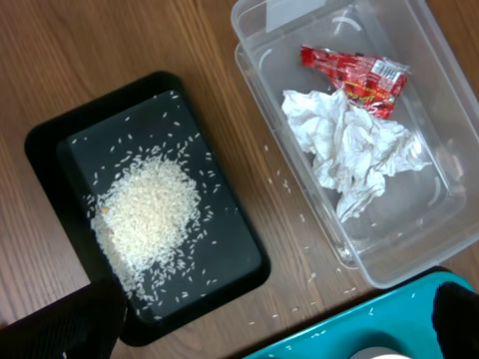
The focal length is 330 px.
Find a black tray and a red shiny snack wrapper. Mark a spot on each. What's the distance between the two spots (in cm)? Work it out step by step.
Black tray: pixel (70, 143), depth ~ 39.0 cm
Red shiny snack wrapper: pixel (371, 79), depth ~ 39.1 cm
Difference in the image plane ~ 37.3 cm
Depth difference = 39.1 - 39.0 = 0.1 cm
Straight-line distance = sqrt(difference in the image plane**2 + depth difference**2) = sqrt(37.3**2 + 0.1**2) = 37.3 cm
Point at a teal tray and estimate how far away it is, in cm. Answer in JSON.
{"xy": [389, 322], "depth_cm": 41.8}
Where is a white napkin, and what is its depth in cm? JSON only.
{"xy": [360, 145], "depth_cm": 37.9}
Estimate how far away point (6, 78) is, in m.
0.39
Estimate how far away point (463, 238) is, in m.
0.33
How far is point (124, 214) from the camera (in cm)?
38.7
